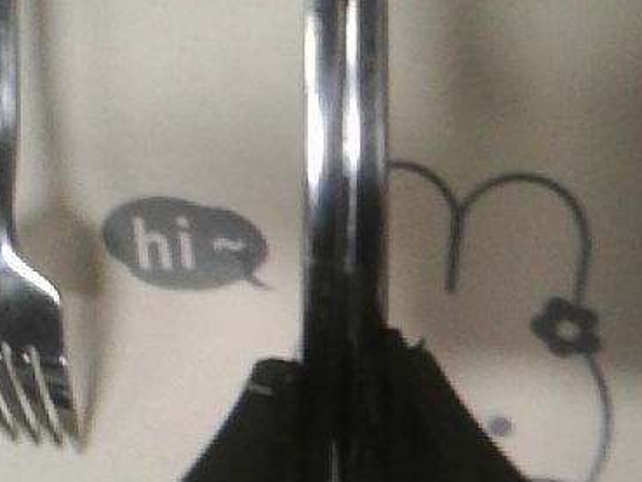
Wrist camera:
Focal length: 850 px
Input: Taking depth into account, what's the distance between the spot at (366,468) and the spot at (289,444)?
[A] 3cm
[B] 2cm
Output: B
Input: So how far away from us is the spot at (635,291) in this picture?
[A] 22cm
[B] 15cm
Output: B
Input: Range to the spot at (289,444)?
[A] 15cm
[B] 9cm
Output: B
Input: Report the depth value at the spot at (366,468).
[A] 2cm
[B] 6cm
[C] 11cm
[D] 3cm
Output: C
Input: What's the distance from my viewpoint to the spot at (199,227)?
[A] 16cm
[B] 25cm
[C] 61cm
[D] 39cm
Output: A
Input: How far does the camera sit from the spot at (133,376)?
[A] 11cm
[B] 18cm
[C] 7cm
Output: B
